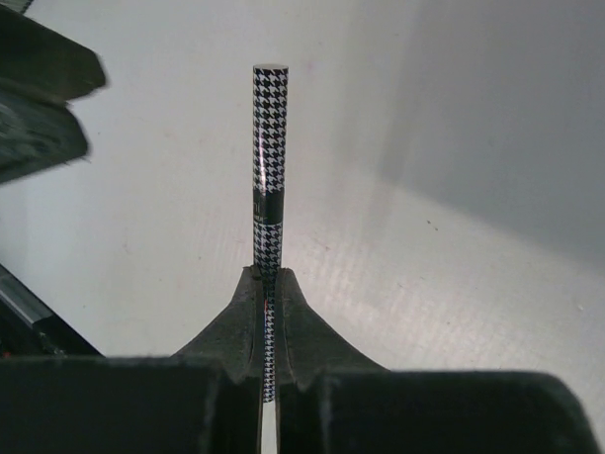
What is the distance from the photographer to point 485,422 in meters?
0.031

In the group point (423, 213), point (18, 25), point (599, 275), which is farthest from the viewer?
point (423, 213)

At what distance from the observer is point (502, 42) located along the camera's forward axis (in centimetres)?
15.5

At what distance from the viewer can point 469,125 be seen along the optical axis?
16.6cm

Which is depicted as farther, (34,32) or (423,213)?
(423,213)

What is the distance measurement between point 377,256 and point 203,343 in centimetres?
12.6

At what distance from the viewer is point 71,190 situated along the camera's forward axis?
12.44 inches

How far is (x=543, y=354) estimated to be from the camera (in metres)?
0.169

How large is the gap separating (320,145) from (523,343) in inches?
4.65

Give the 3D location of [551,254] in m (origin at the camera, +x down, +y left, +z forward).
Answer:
(0.010, -0.091, 0.161)

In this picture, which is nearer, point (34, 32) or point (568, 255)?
point (34, 32)

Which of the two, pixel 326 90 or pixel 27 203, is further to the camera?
pixel 27 203

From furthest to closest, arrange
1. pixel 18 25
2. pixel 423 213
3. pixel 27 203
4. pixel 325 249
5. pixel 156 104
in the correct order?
pixel 27 203 → pixel 156 104 → pixel 325 249 → pixel 423 213 → pixel 18 25

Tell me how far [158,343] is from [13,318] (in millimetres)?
203

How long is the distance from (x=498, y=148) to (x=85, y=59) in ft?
0.502

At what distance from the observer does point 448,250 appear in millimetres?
180

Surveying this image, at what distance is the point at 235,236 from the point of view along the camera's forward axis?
9.40 inches

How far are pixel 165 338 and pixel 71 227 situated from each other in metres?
0.122

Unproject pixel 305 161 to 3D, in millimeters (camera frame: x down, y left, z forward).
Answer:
(-31, -1, 206)

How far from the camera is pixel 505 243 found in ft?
0.552

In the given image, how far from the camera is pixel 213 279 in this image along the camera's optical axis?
25.5 centimetres

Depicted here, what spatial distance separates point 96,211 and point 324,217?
0.189 metres

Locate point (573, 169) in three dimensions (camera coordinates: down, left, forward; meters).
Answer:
(-0.020, -0.094, 0.152)
